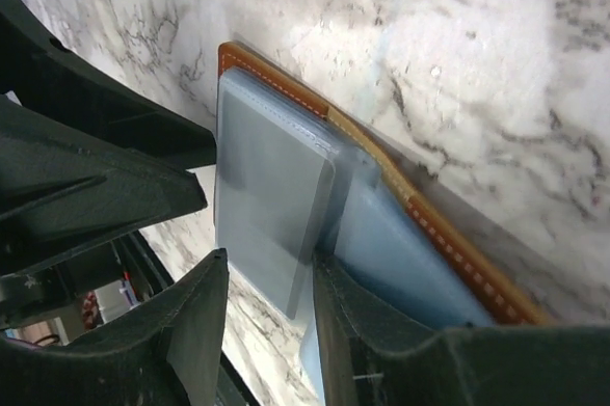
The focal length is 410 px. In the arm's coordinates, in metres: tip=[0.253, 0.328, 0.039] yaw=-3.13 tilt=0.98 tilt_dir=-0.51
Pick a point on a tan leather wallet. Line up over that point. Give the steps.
Tan leather wallet: at (508, 305)
Spot straight below the gripper: (292, 248)
Gap right in the picture ≈ 0.076 m
Gap up in the picture ≈ 0.018 m (measured in the arm's xy plane; from this camera angle, the point appears below the landing spot)
Picture right, in the arm's axes = (cos(yaw), sin(yaw)) = (cos(-3.13), sin(-3.13)) = (-1.000, -0.012)
Picture up, in the arm's axes = (-sin(yaw), cos(yaw)) = (0.012, -1.000)
Move = gap right · picture right + gap up · picture up = 0.076 · (-1.000, -0.012) + 0.018 · (0.012, -1.000) = (-0.076, -0.019) m
Target = tip + move = (0.253, 0.328) + (-0.076, -0.019) = (0.177, 0.309) m
Length of the move = √((-0.076)² + (-0.019)²) = 0.078 m
Lined up already (within 0.02 m)? 0.078 ≥ 0.02, so no
